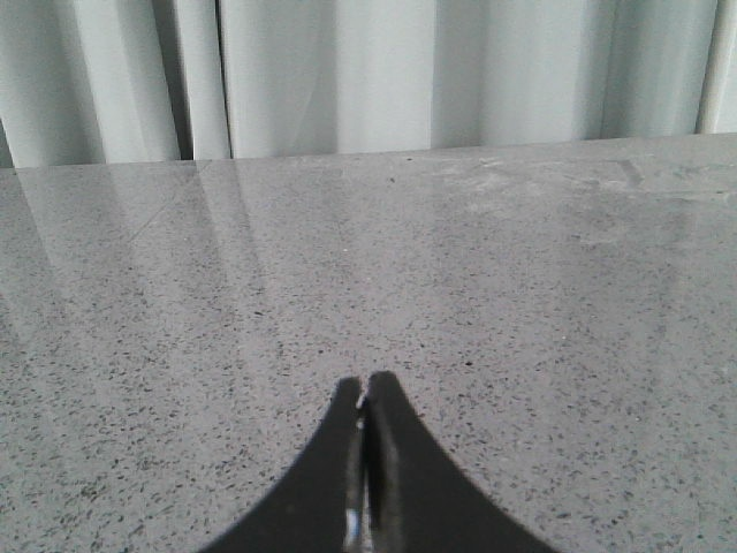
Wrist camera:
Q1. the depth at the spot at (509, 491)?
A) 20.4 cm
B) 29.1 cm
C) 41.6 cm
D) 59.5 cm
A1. A) 20.4 cm

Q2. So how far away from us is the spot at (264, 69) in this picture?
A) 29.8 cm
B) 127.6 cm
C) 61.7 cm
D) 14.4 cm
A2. C) 61.7 cm

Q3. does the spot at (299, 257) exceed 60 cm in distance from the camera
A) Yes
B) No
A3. B) No

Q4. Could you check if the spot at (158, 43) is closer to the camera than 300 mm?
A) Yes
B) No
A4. B) No

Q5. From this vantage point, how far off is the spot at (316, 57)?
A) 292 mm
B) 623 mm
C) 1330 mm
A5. B) 623 mm

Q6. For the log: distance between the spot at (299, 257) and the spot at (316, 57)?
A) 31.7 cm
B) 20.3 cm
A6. A) 31.7 cm

